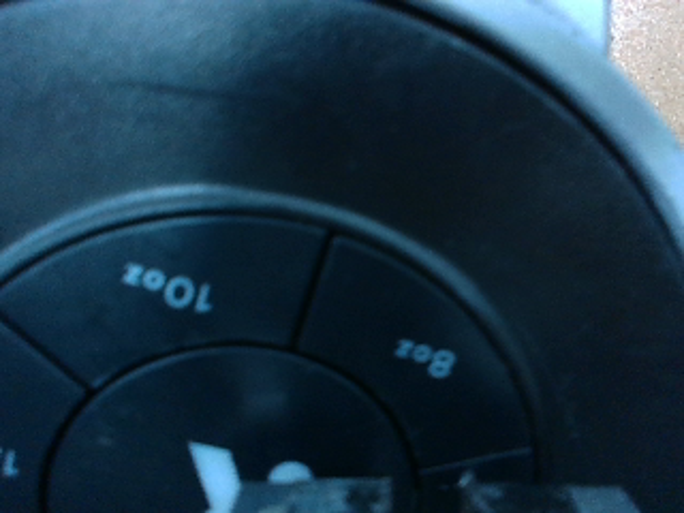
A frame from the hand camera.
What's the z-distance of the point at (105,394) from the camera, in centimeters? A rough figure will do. Estimated at 7 centimeters.
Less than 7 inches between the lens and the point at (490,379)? yes
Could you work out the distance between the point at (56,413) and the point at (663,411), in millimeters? Straight line: 64 millimeters.
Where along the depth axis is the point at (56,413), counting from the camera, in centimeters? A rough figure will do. It's roughly 7 centimeters from the lens.
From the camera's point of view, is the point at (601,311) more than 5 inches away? no
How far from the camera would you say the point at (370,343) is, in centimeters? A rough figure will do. 7 centimeters from the camera.
